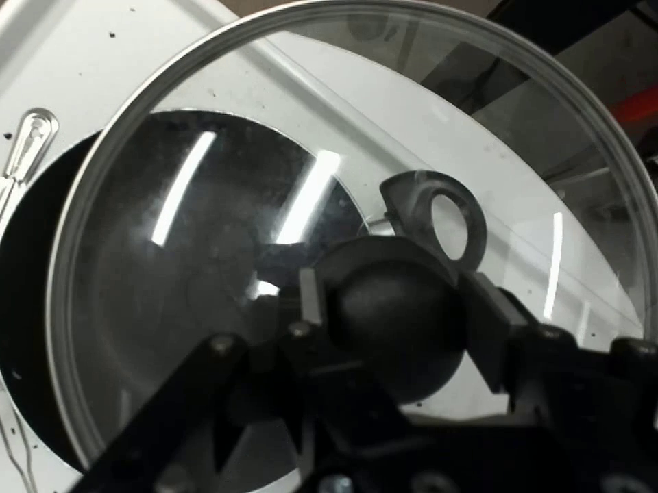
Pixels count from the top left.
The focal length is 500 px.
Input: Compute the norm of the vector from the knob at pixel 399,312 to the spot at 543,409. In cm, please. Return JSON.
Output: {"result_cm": 7.1}
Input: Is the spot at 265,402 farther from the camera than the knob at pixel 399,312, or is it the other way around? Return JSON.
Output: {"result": "knob at pixel 399,312"}
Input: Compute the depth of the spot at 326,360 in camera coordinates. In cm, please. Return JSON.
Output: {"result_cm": 11.3}
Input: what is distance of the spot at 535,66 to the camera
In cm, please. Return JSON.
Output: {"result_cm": 22.5}
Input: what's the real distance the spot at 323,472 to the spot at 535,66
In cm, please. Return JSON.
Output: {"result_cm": 20.2}
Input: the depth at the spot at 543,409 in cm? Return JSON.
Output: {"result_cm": 9.6}
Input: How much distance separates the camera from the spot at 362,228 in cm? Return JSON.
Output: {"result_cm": 22.3}
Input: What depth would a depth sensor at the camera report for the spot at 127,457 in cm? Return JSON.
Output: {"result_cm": 8.4}
